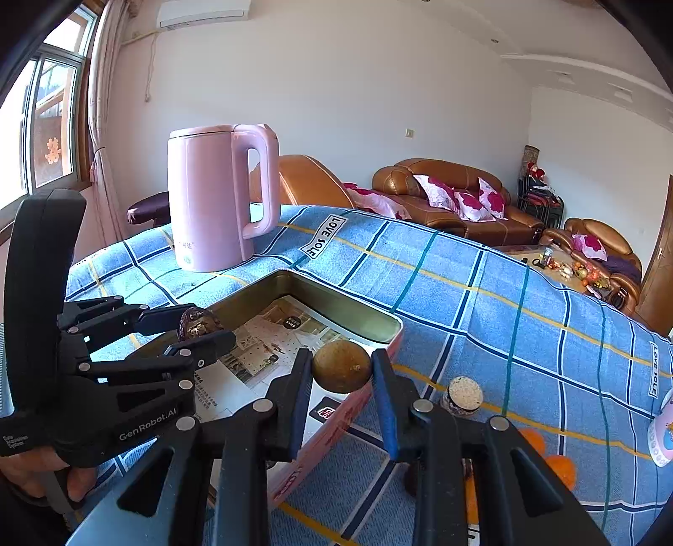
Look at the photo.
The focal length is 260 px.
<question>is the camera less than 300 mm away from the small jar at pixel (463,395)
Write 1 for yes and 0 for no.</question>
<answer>1</answer>
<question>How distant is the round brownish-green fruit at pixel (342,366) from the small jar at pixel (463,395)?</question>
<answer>Roughly 127 mm.</answer>
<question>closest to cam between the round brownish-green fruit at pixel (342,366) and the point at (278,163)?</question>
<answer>The round brownish-green fruit at pixel (342,366).</answer>
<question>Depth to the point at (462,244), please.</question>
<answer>Roughly 353 mm.</answer>
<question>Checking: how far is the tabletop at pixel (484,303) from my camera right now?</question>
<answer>Roughly 294 mm.</answer>
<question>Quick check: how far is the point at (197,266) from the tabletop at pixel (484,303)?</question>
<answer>Roughly 407 mm.</answer>
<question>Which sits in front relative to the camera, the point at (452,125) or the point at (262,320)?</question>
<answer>The point at (262,320).</answer>
